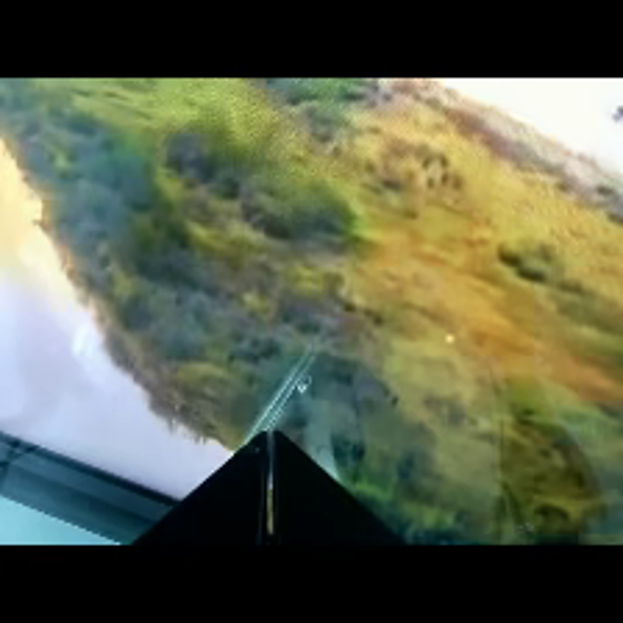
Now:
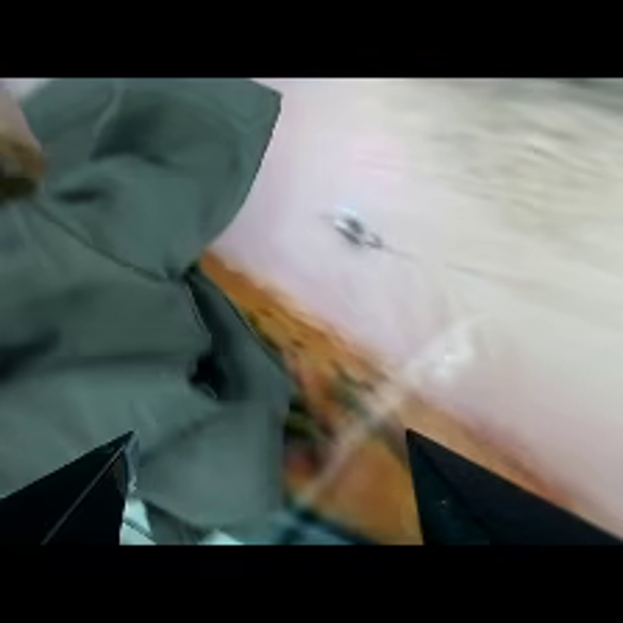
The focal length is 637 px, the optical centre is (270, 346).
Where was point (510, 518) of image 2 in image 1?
on the gripper
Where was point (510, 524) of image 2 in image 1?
on the gripper
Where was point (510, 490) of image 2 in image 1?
on the gripper
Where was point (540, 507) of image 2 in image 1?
on the gripper
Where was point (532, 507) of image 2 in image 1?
on the gripper
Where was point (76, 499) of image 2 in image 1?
on the gripper
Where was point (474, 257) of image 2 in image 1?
out of view
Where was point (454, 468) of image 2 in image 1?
on the gripper
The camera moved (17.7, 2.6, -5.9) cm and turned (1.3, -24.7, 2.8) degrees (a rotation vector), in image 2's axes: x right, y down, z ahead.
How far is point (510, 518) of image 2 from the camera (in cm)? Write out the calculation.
In image 1: it moves with the camera, so can't triangulate
Depth ≈ 13.4 cm
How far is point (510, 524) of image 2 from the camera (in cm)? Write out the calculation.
In image 1: it moves with the camera, so can't triangulate
Depth ≈ 13.2 cm
